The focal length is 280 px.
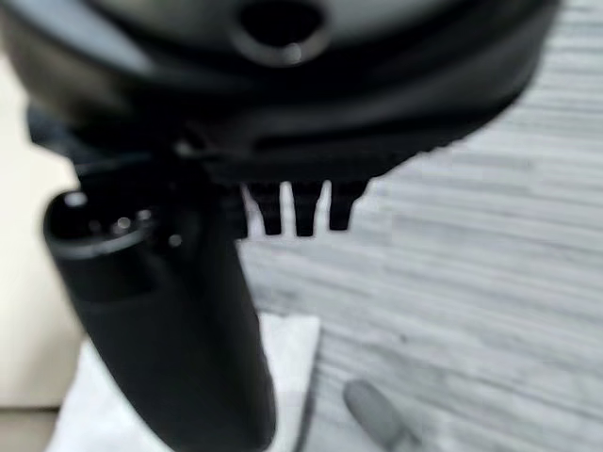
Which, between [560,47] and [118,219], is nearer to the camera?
[118,219]

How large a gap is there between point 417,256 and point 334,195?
560 millimetres

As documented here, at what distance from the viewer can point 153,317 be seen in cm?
6.9

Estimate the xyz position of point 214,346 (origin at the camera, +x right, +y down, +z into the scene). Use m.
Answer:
(-0.024, 0.031, 0.081)

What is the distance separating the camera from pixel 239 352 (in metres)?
0.088

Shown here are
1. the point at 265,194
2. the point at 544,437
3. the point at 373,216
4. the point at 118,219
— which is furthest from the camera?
the point at 373,216

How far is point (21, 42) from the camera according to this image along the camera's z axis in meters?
0.046

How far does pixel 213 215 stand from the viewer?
0.249ft

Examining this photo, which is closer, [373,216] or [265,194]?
[265,194]

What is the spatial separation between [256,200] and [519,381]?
23.86 inches

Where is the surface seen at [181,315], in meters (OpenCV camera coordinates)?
(-0.030, 0.020, 0.072)

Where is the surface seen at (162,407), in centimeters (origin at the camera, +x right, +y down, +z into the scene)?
(-4.1, 5.1, 8.4)

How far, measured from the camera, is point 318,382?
56.6 centimetres

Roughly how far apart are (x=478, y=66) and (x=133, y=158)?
70 millimetres

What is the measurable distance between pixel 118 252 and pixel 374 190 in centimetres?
71.2

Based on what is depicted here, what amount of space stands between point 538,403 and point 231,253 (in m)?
0.638

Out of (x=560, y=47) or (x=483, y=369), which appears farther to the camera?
(x=560, y=47)

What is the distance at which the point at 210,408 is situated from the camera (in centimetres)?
8.8

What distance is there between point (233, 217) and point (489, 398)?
595mm

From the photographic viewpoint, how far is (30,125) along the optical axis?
0.060 meters

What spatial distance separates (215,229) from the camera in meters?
0.077

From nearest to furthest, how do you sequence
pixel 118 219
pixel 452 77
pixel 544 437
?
pixel 452 77, pixel 118 219, pixel 544 437

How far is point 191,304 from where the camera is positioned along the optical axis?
7.3 cm
